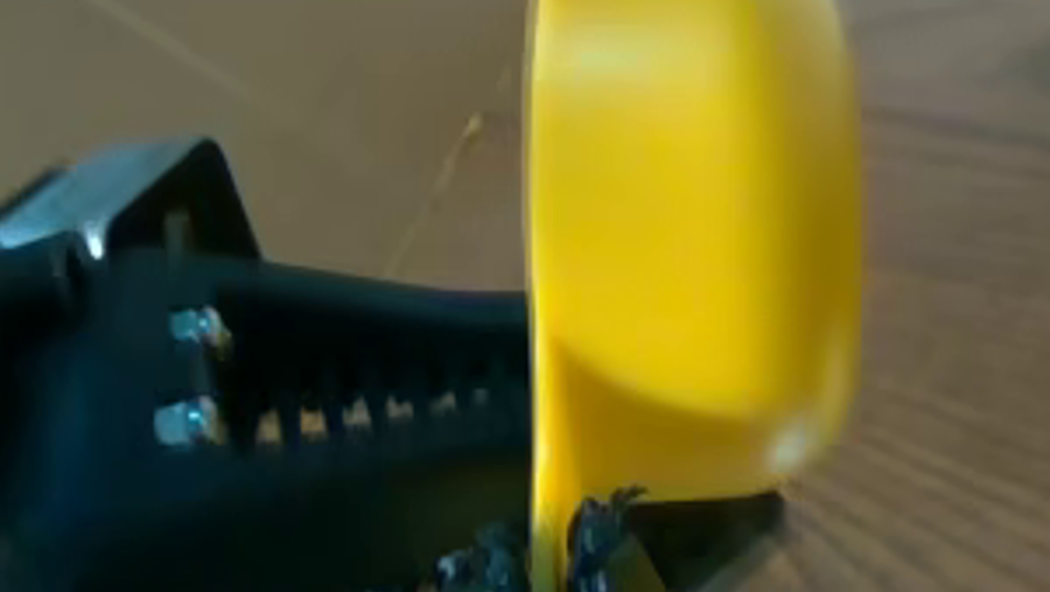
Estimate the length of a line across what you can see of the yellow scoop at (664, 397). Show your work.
True size ≈ 2.9 cm
Edges: (537, 397), (848, 397)
Size in the image = 848 - 537 = 311 px
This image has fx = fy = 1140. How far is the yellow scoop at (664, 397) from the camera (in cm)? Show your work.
Depth = focal length * true size / size in the image = 1140 * 2.9 / 311 = 10.6 cm
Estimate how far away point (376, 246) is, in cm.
90.6
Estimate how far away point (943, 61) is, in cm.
54.9
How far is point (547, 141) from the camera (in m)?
0.102
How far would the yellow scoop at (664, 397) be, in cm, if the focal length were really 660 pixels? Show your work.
Depth = focal length * true size / size in the image = 660 * 2.9 / 311 = 6.2 cm
